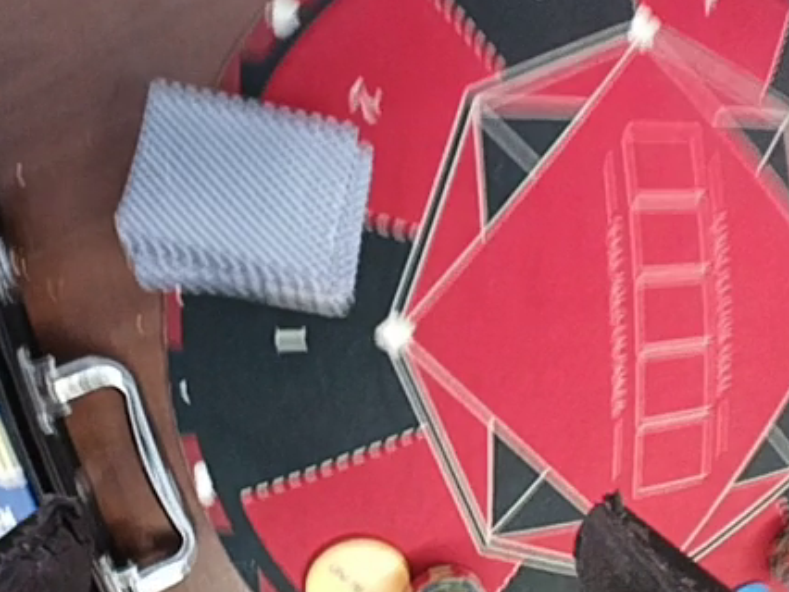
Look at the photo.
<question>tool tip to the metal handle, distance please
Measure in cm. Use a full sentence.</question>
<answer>The metal handle lies roughly 19.1cm from the fingertips.</answer>
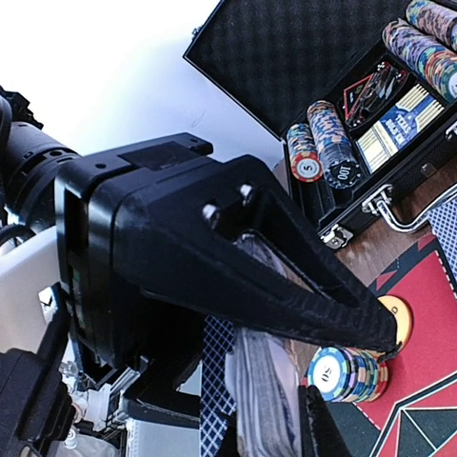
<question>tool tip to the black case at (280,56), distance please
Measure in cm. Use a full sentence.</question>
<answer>The black case lies roughly 42.9cm from the fingertips.</answer>
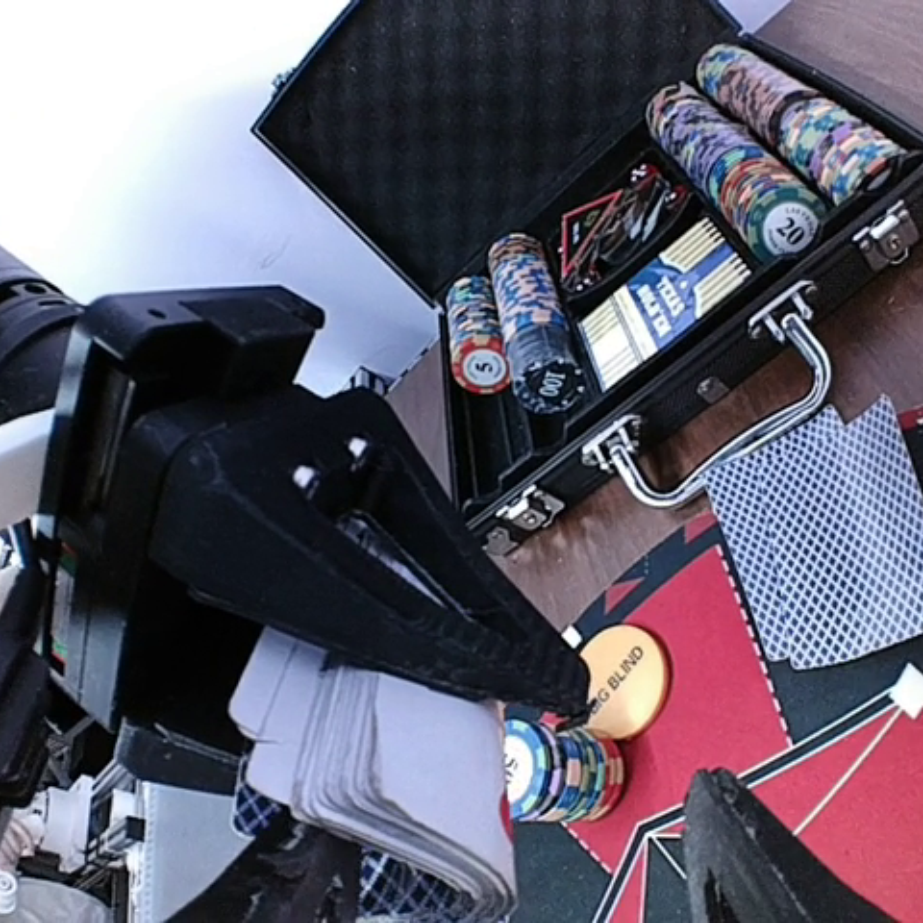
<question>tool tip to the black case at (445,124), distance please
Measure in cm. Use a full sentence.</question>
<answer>The black case lies roughly 43.6cm from the fingertips.</answer>
